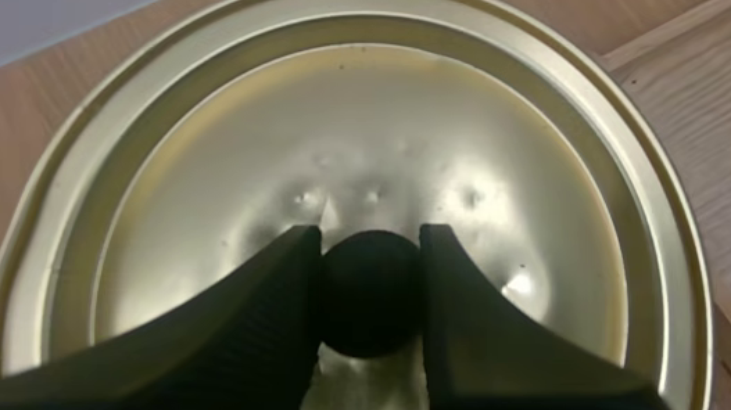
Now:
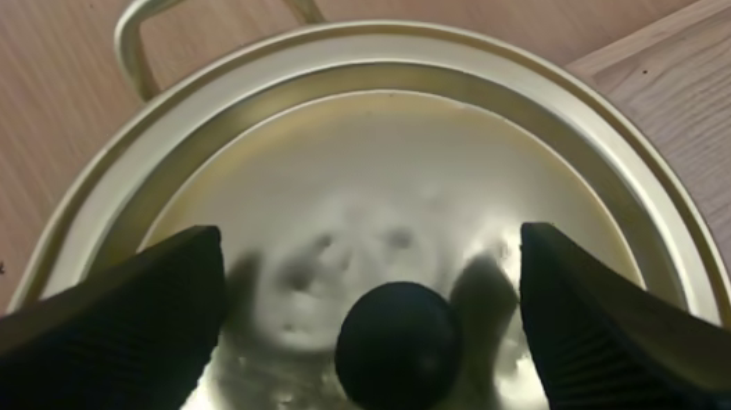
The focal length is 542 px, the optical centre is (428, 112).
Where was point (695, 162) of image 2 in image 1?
[683, 161]
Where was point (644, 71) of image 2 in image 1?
[633, 81]
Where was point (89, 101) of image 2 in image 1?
hidden
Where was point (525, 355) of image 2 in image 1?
hidden
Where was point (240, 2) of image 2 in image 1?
hidden
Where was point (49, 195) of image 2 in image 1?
hidden
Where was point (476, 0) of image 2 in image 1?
hidden
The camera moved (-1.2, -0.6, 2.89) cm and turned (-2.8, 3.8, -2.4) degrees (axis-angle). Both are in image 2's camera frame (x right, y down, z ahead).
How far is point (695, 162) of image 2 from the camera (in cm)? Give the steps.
In image 1: (683, 161)
Lens distortion: small
Without the rotation = (683, 161) rotated by (2.8, -3.8, 2.4) degrees = (638, 143)
Parallax in x = 638 − 695 = -57 px
Pixels from centre = 638 − 428 = 210 px
Depth = (focal length × move right − pixels from centre × move ahead) / parallax = (542 × (-1.2) − 210 × 2.89) / (-57) = (-650.4 − 606.9) / (-57) = -1257.3 / (-57) = 22.1 cm
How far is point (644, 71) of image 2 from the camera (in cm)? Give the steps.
In image 1: (633, 81)
Lens distortion: small
Without the rotation = (633, 81) rotated by (2.8, -3.8, 2.4) degrees = (595, 63)
Parallax in x = 595 − 644 = -49 px
Pixels from centre = 595 − 428 = 167 px
Depth = (focal length × move right − pixels from centre × move ahead) / parallax = (542 × (-1.2) − 167 × 2.89) / (-49) = (-650.4 − 482.63) / (-49) = -1133.03 / (-49) = 23.1 cm
